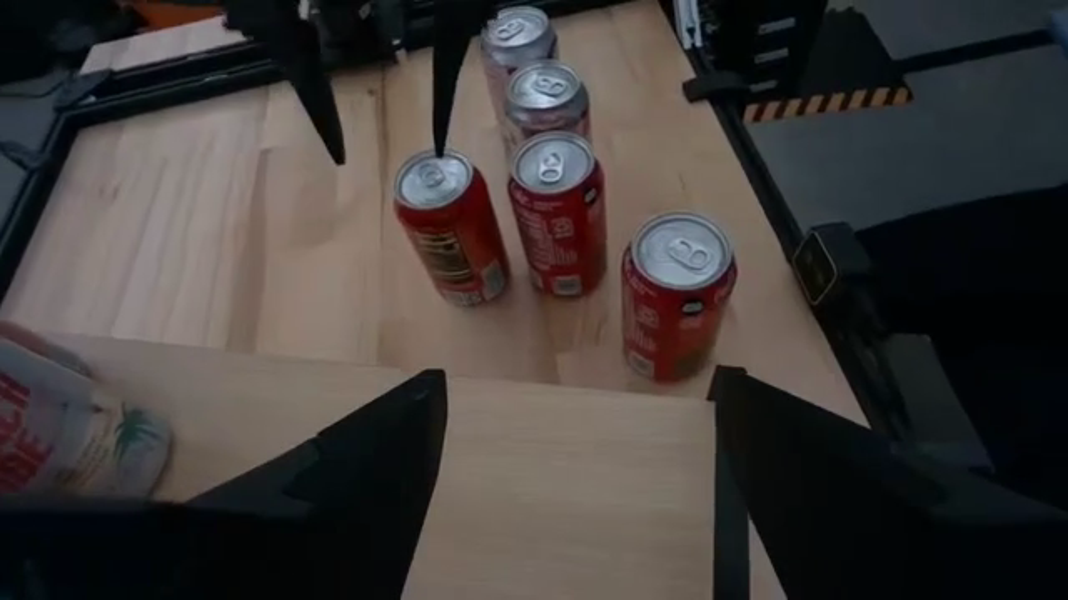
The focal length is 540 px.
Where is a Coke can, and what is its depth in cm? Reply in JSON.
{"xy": [546, 100], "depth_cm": 38.0}
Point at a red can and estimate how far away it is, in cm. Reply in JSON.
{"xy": [443, 205], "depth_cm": 34.7}
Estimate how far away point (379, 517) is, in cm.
7.3
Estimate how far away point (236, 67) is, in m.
0.654
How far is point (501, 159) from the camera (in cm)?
53.5
